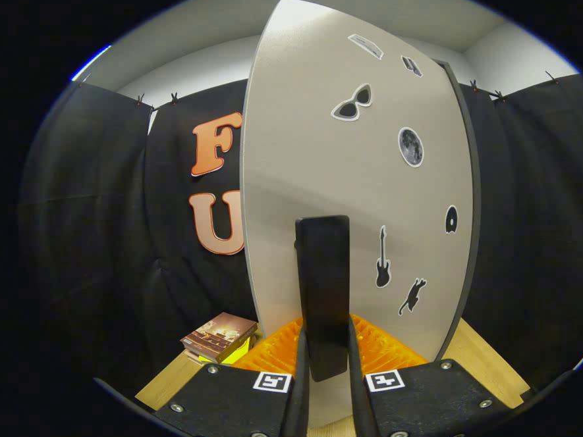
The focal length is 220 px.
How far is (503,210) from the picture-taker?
0.613 metres

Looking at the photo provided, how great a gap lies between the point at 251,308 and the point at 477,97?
157.4 centimetres

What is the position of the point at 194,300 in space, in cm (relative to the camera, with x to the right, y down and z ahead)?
(-46.5, 41.7, 86.1)

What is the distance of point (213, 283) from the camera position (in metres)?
0.825

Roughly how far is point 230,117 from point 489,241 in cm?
127.0

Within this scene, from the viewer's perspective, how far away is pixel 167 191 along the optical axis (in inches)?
33.61

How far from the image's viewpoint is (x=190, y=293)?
86.1 centimetres

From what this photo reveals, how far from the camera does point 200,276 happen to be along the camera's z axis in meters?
0.841

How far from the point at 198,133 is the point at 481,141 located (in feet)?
4.141

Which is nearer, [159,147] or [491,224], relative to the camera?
[491,224]

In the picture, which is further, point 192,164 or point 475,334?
point 192,164

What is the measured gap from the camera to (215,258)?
0.808 meters

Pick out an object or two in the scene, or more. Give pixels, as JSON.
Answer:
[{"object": "dark upright handle", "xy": [323, 292]}, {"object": "shoe cabinet door", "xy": [357, 200]}]

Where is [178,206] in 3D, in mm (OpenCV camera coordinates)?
(-493, -61, 841)

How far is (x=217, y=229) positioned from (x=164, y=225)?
31.5 cm

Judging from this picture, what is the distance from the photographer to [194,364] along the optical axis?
490 mm

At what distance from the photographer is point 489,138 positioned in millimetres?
611
